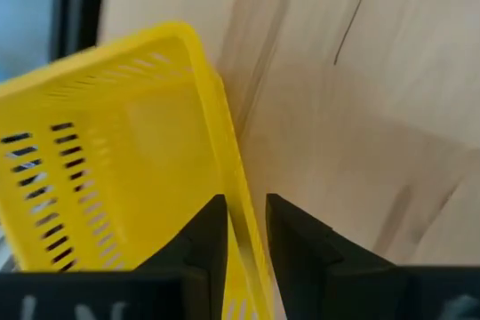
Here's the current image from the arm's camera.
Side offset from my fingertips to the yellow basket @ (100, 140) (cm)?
Left 8.3 centimetres.
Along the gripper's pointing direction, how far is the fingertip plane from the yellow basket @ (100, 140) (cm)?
6.5 centimetres.
